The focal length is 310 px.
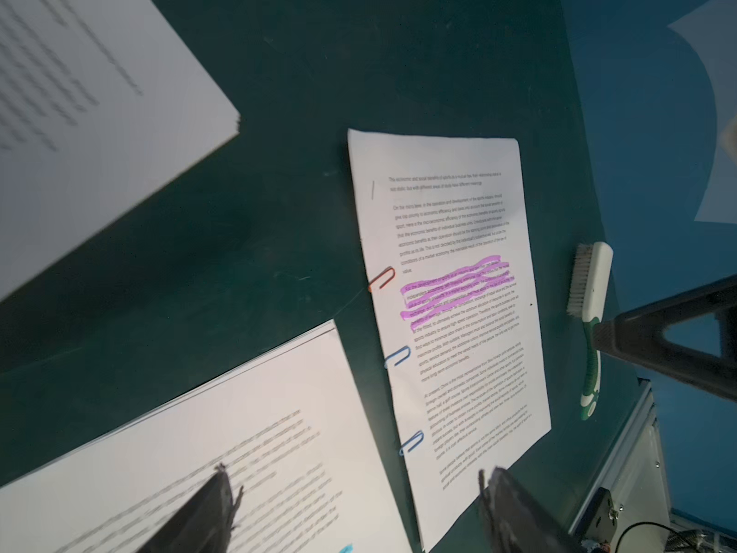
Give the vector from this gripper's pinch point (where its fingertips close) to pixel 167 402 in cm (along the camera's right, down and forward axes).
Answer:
(-9.9, 0.2, 5.9)

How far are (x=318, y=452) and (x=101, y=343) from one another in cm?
13.2

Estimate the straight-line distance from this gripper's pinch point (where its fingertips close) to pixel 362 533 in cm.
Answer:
16.2

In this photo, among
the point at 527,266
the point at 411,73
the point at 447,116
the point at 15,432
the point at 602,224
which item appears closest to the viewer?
the point at 15,432

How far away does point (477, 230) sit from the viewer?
0.29 meters

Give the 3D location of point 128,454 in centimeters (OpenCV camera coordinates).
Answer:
(-11.6, 8.0, 14.0)

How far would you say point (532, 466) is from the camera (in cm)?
32.5

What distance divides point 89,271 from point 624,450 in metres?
0.65

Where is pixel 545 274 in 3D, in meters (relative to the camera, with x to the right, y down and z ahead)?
(0.196, 0.000, 0.351)

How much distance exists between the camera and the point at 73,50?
14.1 cm

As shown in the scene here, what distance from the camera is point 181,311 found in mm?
156

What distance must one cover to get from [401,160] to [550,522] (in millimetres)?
219

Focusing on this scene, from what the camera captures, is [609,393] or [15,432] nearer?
[15,432]

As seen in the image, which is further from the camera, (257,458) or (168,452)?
(257,458)

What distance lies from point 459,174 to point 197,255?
218mm

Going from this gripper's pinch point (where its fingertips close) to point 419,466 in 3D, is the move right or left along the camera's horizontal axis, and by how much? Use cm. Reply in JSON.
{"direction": "right", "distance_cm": 4.3}

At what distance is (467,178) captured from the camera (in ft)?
0.93

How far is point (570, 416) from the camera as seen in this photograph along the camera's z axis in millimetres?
373

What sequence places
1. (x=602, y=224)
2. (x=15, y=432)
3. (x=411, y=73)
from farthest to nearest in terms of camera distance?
(x=602, y=224) > (x=411, y=73) > (x=15, y=432)

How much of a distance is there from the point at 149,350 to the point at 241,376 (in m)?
0.05

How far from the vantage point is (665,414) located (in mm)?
508

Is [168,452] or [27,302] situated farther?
[168,452]

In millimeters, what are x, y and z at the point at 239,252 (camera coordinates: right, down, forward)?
(-73, -12, 174)

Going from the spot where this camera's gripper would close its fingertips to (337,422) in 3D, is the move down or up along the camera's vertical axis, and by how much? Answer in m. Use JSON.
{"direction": "down", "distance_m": 0.035}

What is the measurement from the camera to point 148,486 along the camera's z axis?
143 mm

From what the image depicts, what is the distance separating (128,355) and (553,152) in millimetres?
431

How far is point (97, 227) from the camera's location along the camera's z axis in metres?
0.14
